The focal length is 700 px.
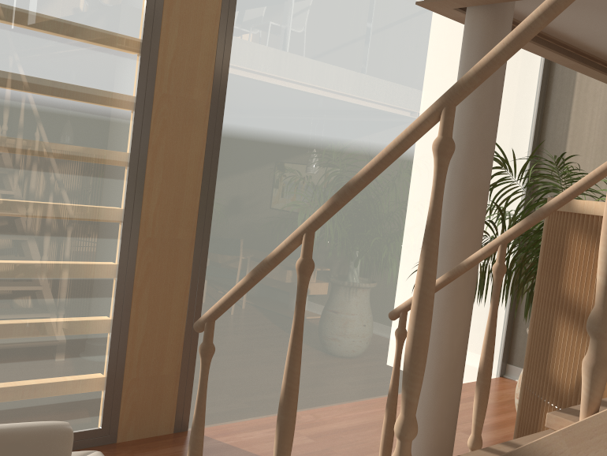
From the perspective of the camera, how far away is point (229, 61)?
413cm

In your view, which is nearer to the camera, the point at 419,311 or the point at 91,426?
the point at 419,311

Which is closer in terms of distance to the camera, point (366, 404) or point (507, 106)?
point (366, 404)

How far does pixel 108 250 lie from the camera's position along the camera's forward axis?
3.80m

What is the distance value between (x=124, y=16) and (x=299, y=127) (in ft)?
4.33

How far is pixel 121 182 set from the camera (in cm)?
380

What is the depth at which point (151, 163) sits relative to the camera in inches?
153

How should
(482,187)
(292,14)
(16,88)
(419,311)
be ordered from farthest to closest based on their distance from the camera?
(292,14) > (16,88) > (482,187) > (419,311)

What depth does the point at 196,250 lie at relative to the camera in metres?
4.15

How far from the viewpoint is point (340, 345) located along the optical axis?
5048 millimetres

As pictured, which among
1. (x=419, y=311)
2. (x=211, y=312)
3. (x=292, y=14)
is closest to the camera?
(x=419, y=311)

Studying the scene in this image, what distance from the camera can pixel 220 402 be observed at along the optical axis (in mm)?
4422

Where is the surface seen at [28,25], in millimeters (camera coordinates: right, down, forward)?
(-1303, -961, 3396)

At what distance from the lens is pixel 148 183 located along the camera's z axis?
12.8 feet

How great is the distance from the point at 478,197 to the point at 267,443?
2.13m

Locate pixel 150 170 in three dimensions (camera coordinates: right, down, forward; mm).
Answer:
(-837, -315, 3897)

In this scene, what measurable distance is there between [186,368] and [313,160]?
1.56m

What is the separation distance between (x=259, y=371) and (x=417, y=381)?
10.3ft

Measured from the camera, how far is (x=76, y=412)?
3.80 metres

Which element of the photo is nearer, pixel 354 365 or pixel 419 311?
pixel 419 311

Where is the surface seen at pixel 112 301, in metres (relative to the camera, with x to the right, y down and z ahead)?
(-1.04, 0.40, 3.85)

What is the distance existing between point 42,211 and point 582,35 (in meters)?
2.84

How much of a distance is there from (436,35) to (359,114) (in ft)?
3.27
